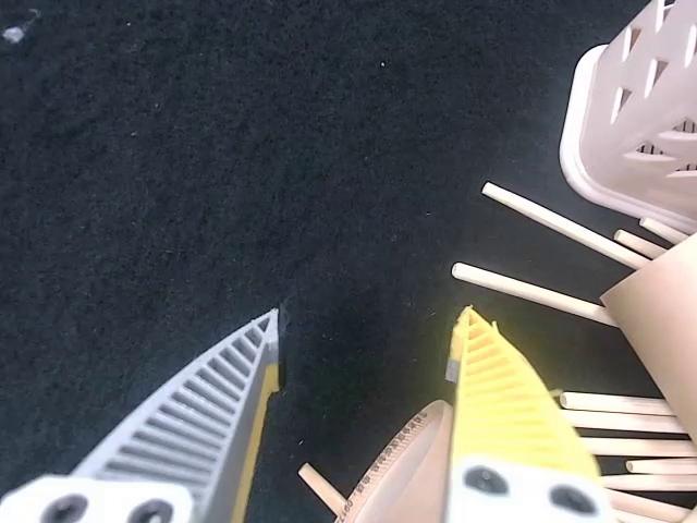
Judging by eye, pixel x=460, y=254 is 0.181 meters from the camera.
From where the picture was taken, pixel x=693, y=387 is about 0.140 meters away.
The distance between the lens and pixel x=87, y=167 is 0.171 meters.
From pixel x=693, y=387 to pixel x=439, y=199 it is 0.097 meters.
In camera coordinates, pixel x=502, y=175 has a depth of 0.192 meters.
Pixel x=87, y=167 lies at a distance from pixel x=460, y=254 of about 0.135 meters.
The range from the camera to pixel x=506, y=178 is 0.192 meters.
